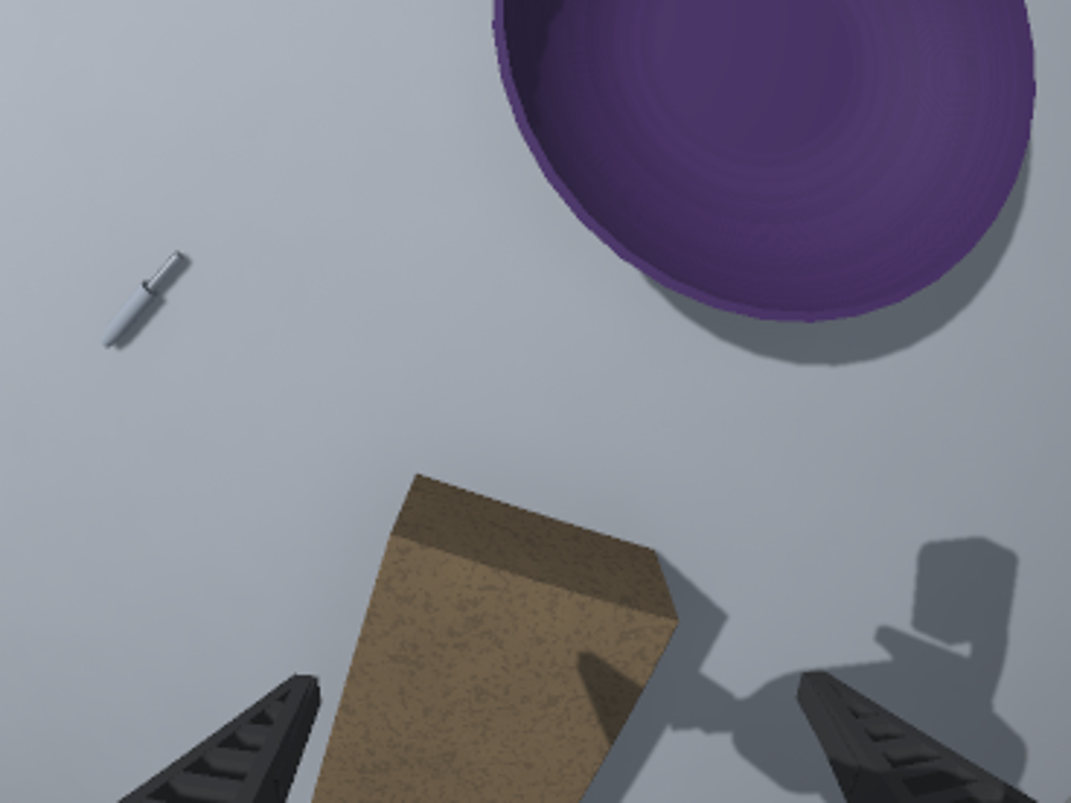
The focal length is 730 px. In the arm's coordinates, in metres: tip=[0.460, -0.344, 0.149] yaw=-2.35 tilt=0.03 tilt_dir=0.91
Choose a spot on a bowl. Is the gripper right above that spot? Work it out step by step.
Bowl: pixel (766, 71)
Going straight down, the gripper lands at: (548, 439)
Error right in the image ≈ 0.072 m
Error up in the image ≈ 0.130 m
Image right, in the arm's axes = (cos(yaw), sin(yaw)) = (cos(-2.35), sin(-2.35)) = (-0.703, -0.711)
Image up, in the arm's axes = (-sin(yaw), cos(yaw)) = (0.711, -0.703)
Move = error right × image right + error up × image up = 0.072 × (-0.703, -0.711) + 0.130 × (0.711, -0.703) = (0.042, -0.143) m
New position = tip + move = (0.460, -0.344) + (0.042, -0.143) = (0.502, -0.487) m
Distance to move = √(0.042² + (-0.143)²) = 0.149 m
Lined up (within 0.02 m)? 0.149 ≥ 0.02, so no
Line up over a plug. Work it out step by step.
Plug: pixel (138, 304)
Going straight down, the gripper lands at: (548, 439)
Error right in the image ≈ -0.148 m
Error up in the image ≈ 0.049 m
Image right, in the arm's axes = (cos(yaw), sin(yaw)) = (cos(-2.35), sin(-2.35)) = (-0.703, -0.711)
Image up, in the arm's axes = (-sin(yaw), cos(yaw)) = (0.711, -0.703)
Move = error right × image right + error up × image up = -0.148 × (-0.703, -0.711) + 0.049 × (0.711, -0.703) = (0.139, 0.071) m
New position = tip + move = (0.460, -0.344) + (0.139, 0.071) = (0.599, -0.273) m
Distance to move = √(0.139² + 0.071²) = 0.156 m
Lined up already (within 0.02 m)? 0.156 ≥ 0.02, so no
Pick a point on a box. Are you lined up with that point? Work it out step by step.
Box: pixel (484, 685)
Going straight down, the gripper lands at: (548, 439)
Error right in the image ≈ -0.020 m
Error up in the image ≈ -0.067 m
Image right, in the arm's axes = (cos(yaw), sin(yaw)) = (cos(-2.35), sin(-2.35)) = (-0.703, -0.711)
Image up, in the arm's axes = (-sin(yaw), cos(yaw)) = (0.711, -0.703)
Move = error right × image right + error up × image up = -0.020 × (-0.703, -0.711) + (-0.067) × (0.711, -0.703) = (-0.034, 0.061) m
New position = tip + move = (0.460, -0.344) + (-0.034, 0.061) = (0.426, -0.283) m
Distance to move = √((-0.034)² + 0.061²) = 0.070 m
Lined up (within 0.02 m)? 0.070 ≥ 0.02, so no
